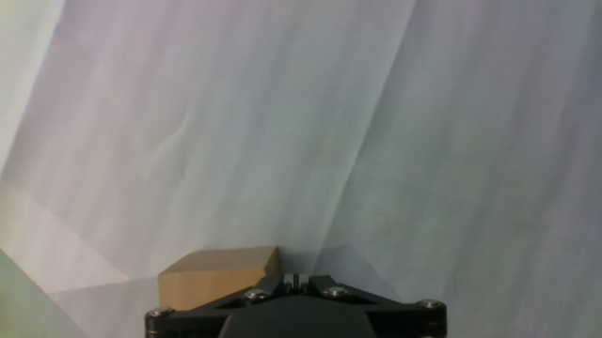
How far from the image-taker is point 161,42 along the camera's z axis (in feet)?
0.940

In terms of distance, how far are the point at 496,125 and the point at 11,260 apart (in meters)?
0.337

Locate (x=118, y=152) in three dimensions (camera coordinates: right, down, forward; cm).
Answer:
(-12.5, -0.8, 28.6)

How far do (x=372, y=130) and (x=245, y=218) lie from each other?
104 millimetres

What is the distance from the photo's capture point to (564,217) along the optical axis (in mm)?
284

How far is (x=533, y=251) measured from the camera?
0.931ft

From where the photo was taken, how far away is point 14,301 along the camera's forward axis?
0.938ft

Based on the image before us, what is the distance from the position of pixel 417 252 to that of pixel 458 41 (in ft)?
0.471

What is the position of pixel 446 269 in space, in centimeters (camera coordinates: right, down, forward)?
(9.5, 7.0, 28.4)

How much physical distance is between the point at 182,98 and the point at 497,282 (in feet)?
0.800

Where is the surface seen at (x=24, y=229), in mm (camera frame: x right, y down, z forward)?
(-187, 43, 286)

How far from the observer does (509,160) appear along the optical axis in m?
0.284

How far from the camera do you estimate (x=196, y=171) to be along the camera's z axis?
286mm

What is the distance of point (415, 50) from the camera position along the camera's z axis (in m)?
0.285

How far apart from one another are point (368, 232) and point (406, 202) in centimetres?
3.3

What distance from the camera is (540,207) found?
284 mm

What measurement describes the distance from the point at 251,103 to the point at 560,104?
0.206 metres

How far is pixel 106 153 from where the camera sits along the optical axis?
0.286m
